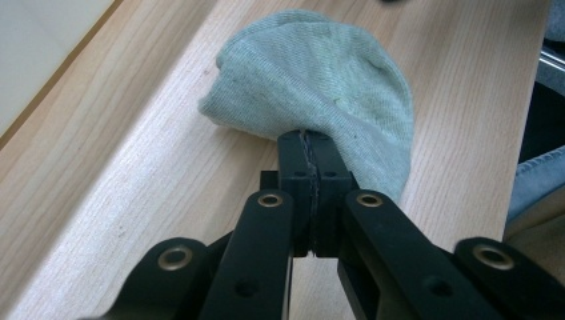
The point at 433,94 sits 15.0 cm from the camera.
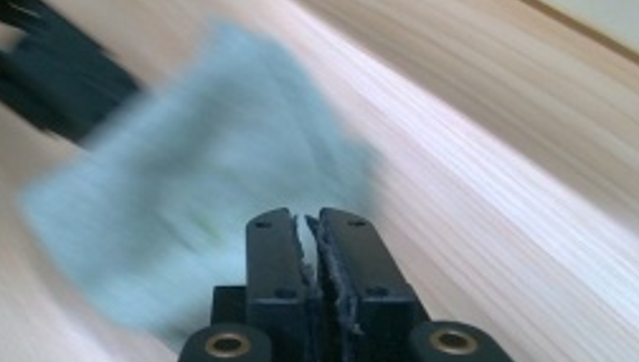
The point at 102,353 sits 15.1 cm from the camera.
